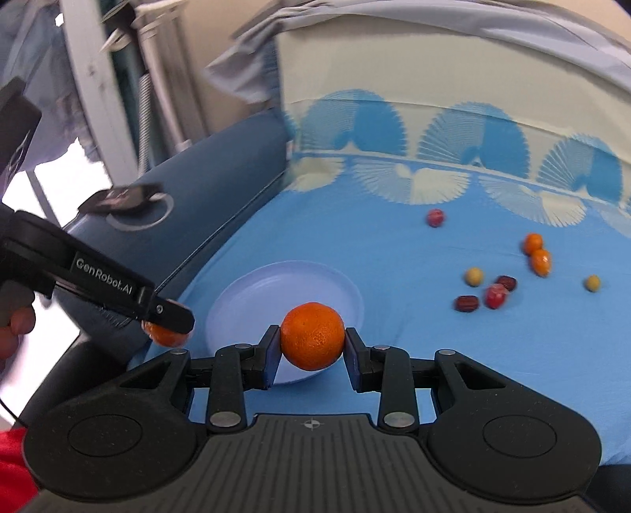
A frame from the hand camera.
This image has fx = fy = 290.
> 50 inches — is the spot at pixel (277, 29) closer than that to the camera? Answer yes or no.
yes
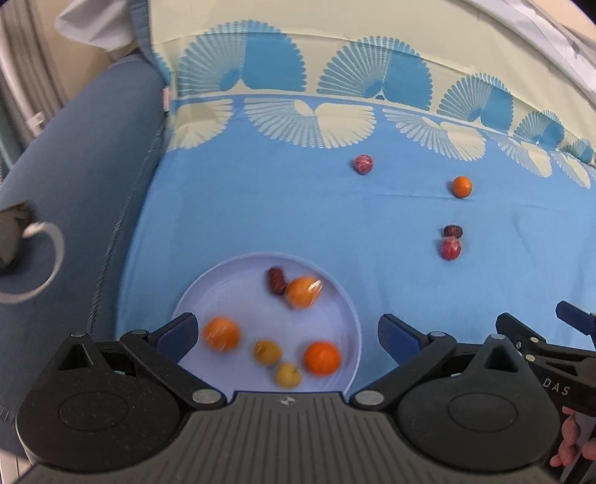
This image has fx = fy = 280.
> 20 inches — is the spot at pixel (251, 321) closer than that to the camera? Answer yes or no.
yes
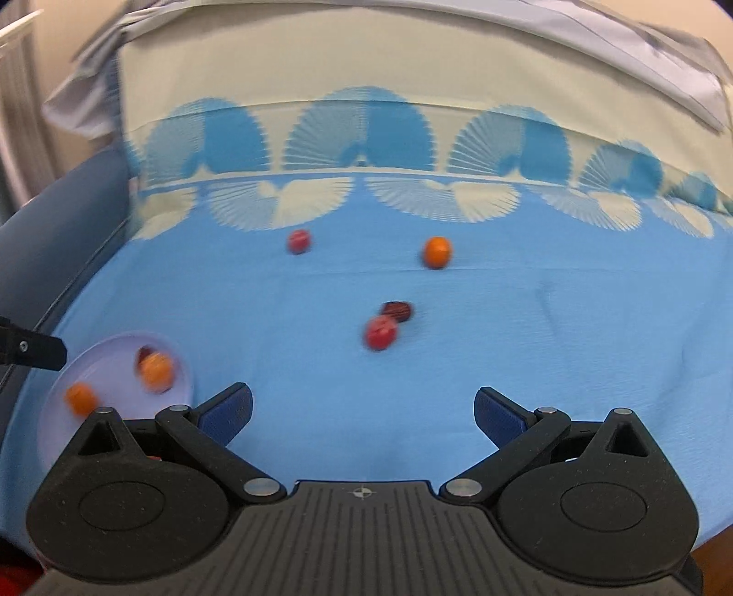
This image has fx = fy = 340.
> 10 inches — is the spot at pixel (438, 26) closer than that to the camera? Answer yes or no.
no
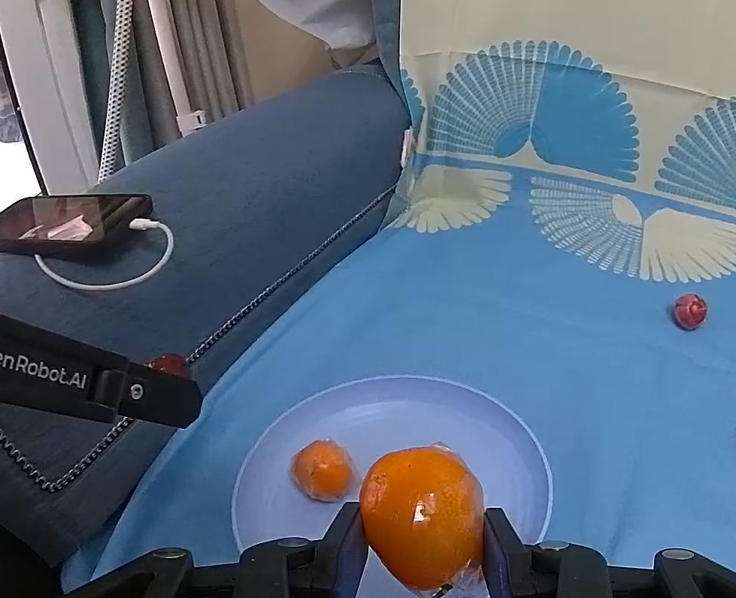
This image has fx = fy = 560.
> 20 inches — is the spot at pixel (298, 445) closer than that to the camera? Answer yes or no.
yes
